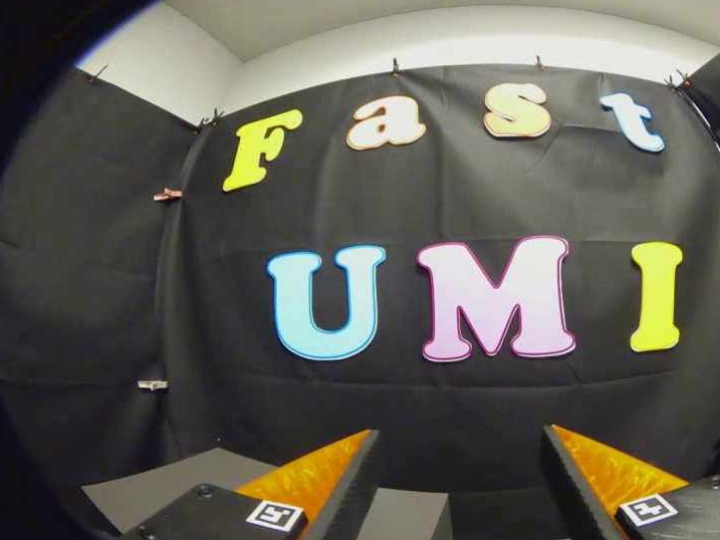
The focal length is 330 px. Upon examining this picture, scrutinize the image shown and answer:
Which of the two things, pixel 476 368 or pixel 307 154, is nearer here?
pixel 476 368

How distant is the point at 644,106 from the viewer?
0.648m

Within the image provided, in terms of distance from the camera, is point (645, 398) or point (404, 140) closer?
point (645, 398)

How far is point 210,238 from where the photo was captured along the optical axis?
989 mm

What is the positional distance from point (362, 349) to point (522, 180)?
635 millimetres

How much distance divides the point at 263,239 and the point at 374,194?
0.341 metres

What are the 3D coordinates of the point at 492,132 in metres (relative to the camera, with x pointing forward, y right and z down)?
(0.785, 0.330, -0.446)

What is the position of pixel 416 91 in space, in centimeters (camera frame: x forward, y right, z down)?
(88.7, 12.3, -64.6)

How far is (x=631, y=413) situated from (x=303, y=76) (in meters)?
1.670

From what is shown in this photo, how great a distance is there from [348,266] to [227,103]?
1090 mm

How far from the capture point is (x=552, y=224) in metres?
0.690

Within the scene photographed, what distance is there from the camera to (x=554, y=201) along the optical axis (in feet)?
2.290

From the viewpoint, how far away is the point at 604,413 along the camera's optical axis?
21.87 inches

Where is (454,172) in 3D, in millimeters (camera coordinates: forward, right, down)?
(796, 227, -296)

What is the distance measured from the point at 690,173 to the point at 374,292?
1.034 meters

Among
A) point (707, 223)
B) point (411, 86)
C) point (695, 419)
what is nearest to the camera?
point (695, 419)

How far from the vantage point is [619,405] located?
54.5cm

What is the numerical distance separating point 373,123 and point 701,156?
3.503ft

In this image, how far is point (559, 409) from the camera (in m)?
0.601

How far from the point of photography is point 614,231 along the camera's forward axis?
2.074ft

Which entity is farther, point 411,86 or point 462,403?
point 411,86

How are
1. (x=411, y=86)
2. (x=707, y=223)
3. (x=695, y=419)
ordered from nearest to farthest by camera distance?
(x=695, y=419) → (x=707, y=223) → (x=411, y=86)

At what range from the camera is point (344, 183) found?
88.5 centimetres
